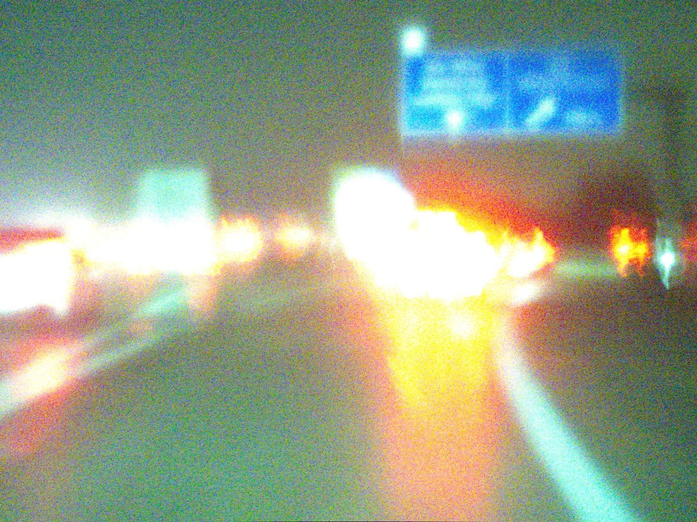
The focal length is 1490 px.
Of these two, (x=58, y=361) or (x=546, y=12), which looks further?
(x=546, y=12)

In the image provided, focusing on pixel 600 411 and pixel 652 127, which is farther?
pixel 652 127

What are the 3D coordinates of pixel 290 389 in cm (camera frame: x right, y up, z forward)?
(-57, -126, 1467)

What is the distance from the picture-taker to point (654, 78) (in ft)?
178

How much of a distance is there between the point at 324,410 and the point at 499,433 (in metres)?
1.86

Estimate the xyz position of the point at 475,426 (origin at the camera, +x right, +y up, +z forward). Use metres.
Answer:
(1.03, -1.33, 12.07)

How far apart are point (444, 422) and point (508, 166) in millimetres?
43128

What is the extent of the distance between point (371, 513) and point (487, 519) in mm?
648

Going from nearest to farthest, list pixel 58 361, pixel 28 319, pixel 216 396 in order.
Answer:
pixel 216 396 < pixel 58 361 < pixel 28 319

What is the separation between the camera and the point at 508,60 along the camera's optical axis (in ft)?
180

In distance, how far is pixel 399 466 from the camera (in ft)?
32.8

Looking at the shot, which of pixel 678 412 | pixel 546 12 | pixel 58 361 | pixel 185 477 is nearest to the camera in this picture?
pixel 185 477

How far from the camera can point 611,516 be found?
27.1ft

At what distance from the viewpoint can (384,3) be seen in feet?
180

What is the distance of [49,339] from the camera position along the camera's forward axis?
70.1 ft

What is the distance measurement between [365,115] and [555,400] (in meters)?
41.6

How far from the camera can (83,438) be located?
1132 cm

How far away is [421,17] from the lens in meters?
54.9

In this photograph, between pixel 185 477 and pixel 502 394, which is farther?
pixel 502 394

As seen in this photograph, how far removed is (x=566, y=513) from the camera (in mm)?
8431

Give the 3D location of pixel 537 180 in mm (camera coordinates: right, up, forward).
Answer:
(6952, 2956, 54986)

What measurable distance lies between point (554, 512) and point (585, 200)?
4715 cm

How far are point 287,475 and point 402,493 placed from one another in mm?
1028
